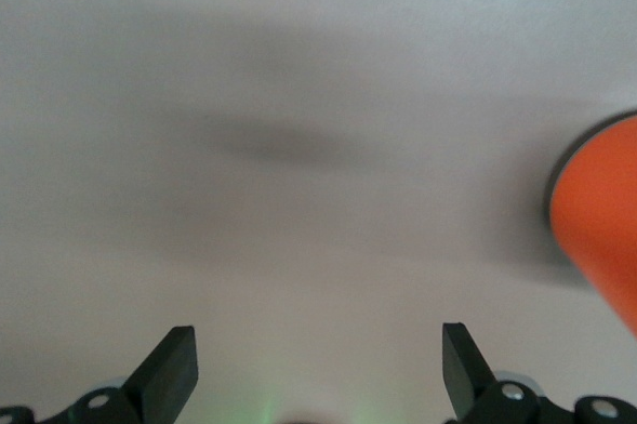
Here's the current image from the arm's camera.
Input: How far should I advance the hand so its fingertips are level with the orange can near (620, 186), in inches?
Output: 6.7
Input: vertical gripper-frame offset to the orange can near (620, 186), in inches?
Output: up 1.3
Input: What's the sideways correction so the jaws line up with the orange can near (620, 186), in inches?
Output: right 9.1
